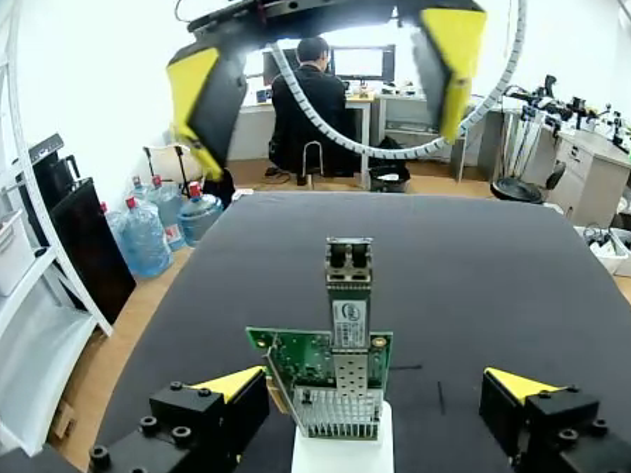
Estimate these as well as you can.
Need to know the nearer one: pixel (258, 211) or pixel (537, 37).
pixel (258, 211)
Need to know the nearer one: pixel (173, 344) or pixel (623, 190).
pixel (173, 344)
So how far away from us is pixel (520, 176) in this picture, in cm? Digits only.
189
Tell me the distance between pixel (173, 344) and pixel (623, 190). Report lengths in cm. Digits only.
232
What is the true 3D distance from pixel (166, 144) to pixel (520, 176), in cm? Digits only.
302
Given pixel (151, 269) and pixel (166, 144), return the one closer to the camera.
pixel (151, 269)
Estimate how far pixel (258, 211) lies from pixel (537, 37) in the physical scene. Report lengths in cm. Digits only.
304
